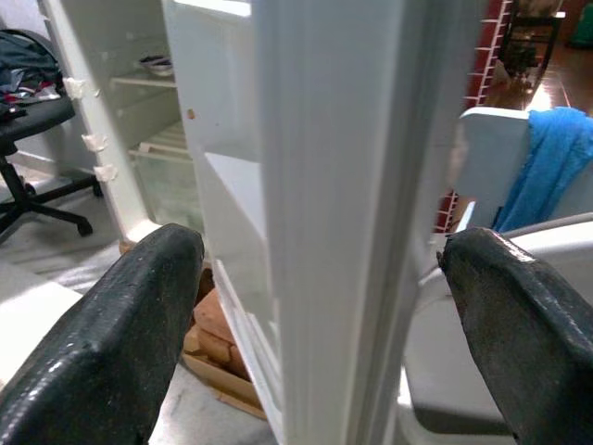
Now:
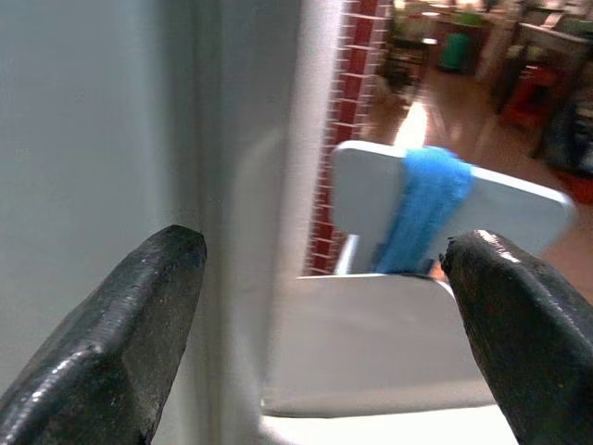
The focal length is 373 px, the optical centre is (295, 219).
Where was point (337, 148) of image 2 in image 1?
[463, 115]
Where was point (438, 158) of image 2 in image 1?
[567, 115]
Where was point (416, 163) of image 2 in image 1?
[543, 123]
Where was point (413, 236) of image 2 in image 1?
[538, 197]
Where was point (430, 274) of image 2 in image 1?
hidden
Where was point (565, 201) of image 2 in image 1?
out of view
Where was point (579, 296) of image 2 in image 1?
on the gripper
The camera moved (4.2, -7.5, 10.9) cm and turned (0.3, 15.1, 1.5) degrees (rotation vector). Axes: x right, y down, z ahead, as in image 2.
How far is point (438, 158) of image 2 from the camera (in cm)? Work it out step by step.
Same point in image 1: (567, 115)
Lens distortion: small
Corrected for the turn = (567, 115) rotated by (-0.3, -15.1, -1.5) degrees = (436, 126)
Parallax in y = 126 - 158 = -32 px
Pixels from centre = 126 - 219 = -93 px
Depth = (focal length · move down - pixels from centre · move ahead) / parallax = (373 · (-7.5) - (-93) · 10.9) / (-32) = (-2797.5 - (-1013.7)) / (-32) = -1783.8 / (-32) = 55.7 cm
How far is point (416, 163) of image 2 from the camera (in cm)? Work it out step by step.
Same point in image 1: (543, 123)
Lens distortion: small
Corrected for the turn = (543, 123) rotated by (-0.3, -15.1, -1.5) degrees = (418, 132)
Parallax in y = 132 - 163 = -31 px
Pixels from centre = 132 - 219 = -87 px
Depth = (focal length · move down - pixels from centre · move ahead) / parallax = (373 · (-7.5) - (-87) · 10.9) / (-31) = (-2797.5 - (-948.3)) / (-31) = -1849.2 / (-31) = 59.7 cm
